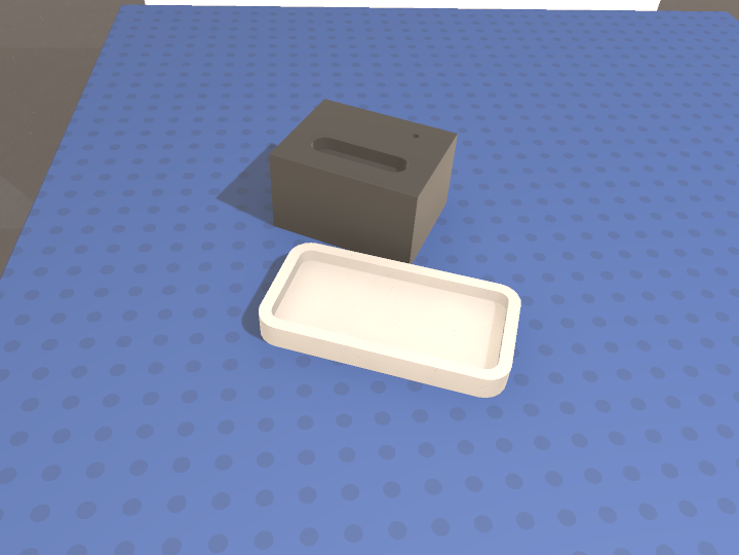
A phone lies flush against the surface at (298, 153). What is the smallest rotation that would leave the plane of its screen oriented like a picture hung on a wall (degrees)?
90 deg
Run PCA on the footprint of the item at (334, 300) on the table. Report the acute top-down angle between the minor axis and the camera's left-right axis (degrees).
77 deg
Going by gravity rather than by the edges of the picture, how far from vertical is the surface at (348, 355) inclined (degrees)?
0 deg
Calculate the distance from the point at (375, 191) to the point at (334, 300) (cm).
6.6cm
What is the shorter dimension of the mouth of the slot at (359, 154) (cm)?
1.6cm
